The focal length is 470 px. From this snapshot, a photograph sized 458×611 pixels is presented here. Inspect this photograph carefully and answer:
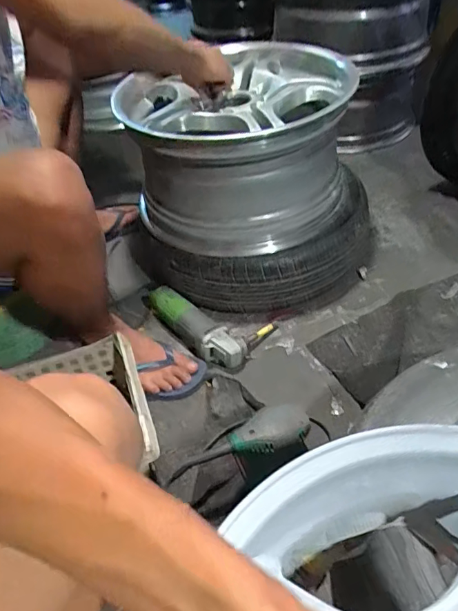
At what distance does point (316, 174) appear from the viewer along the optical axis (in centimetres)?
88.9

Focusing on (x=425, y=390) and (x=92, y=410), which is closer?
(x=92, y=410)

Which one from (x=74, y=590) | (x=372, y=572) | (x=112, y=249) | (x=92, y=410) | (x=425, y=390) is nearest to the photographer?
(x=92, y=410)

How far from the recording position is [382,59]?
1150 millimetres

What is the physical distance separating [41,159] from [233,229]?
0.419 metres

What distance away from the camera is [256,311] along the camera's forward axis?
998 millimetres

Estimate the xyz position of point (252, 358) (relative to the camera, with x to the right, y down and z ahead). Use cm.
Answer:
(4.5, 10.3, 92.0)

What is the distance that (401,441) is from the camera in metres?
0.386

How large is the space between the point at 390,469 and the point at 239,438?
0.308m

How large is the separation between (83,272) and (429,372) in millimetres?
492

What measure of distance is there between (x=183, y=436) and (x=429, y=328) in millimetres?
519

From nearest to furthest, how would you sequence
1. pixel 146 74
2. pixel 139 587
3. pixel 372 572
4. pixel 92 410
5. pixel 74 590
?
pixel 139 587 → pixel 92 410 → pixel 74 590 → pixel 372 572 → pixel 146 74

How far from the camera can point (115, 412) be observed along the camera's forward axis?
0.339 metres

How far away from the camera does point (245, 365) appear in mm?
909

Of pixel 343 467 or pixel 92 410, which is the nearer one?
pixel 92 410

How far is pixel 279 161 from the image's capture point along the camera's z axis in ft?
2.580

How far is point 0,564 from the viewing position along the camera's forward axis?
30.2cm

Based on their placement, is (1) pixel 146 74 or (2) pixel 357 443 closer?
(2) pixel 357 443

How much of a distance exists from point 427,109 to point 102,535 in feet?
4.157

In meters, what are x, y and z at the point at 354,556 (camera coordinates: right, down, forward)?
(0.132, 0.264, 0.497)

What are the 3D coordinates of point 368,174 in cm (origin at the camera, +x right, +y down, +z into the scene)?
(41.5, -38.8, 139.9)

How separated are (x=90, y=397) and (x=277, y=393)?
21.29 inches

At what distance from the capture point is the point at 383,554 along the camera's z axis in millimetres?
496
